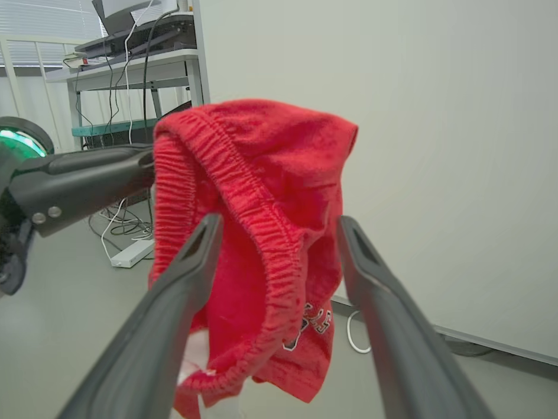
1. Measure the straight-line distance from the surface at (274,109) to the surface at (96,142). [m]
1.828 meters
2. Not the pixel distance, the real one: how far is the surface at (276,267) from the surface at (297,409)? [m]
0.630 meters
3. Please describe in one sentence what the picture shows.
A red garment with a ribbed edge hangs in front of a pair of gripper fingers, with a dark robotic arm at the left and a desk, cables and a pale panel in the background.
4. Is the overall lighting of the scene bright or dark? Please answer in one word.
Bright
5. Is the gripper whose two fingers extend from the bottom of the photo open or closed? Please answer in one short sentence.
The gripper is open.
6. Q: distance between the surface at (456,311) and the red garment seen at (260,222)? [m]
0.720 meters
7. What distance is the red garment seen at (260,222) from the camera at? [m]
0.117 meters
